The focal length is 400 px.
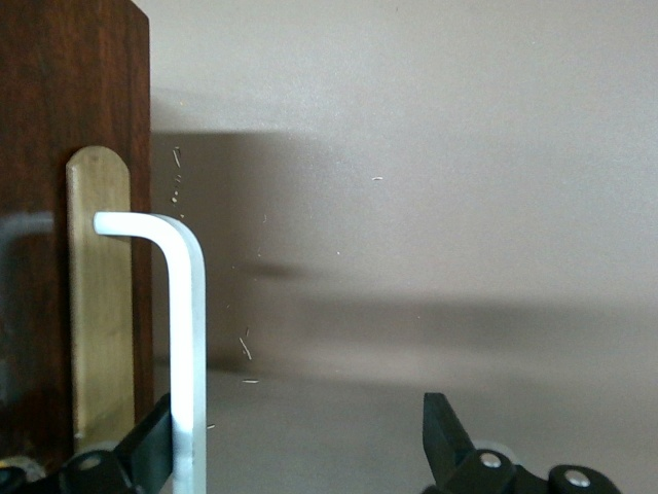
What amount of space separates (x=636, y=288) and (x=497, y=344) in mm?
93

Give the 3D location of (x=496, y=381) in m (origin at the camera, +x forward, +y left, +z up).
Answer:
(0.264, -0.109, -0.087)

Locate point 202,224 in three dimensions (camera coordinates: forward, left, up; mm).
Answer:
(276, 90, 18)

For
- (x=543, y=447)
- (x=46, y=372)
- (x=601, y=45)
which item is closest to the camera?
(x=46, y=372)

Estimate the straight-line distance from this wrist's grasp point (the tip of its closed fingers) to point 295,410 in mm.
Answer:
128

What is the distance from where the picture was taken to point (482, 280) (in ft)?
0.851

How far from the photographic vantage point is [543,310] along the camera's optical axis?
257 millimetres

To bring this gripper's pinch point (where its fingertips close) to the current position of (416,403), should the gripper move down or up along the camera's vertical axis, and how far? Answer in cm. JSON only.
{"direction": "down", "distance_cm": 4.2}

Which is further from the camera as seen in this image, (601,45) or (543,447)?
(543,447)

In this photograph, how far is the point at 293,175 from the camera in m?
0.267

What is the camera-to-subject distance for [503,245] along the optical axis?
0.840 feet

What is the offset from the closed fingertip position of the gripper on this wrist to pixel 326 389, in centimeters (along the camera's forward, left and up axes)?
(11.3, -0.6, -3.4)

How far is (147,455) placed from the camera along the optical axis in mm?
119

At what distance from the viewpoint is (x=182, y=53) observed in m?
0.268

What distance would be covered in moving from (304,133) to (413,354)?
16.5cm

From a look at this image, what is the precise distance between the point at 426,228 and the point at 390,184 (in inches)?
1.47

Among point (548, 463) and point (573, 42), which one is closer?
point (573, 42)

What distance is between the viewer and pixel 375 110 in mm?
257

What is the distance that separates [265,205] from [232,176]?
3.0 cm

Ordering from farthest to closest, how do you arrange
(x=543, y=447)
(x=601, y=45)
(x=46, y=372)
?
(x=543, y=447), (x=601, y=45), (x=46, y=372)

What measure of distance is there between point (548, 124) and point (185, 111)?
237 mm

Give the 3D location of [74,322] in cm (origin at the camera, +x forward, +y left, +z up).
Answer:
(13.2, 8.6, -2.4)

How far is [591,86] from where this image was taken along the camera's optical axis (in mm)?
242

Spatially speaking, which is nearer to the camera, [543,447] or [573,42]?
[573,42]

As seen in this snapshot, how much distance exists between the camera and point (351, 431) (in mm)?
278

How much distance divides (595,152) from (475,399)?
6.92 inches

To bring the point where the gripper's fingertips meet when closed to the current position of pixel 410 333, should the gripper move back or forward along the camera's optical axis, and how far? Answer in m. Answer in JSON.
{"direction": "forward", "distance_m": 0.103}
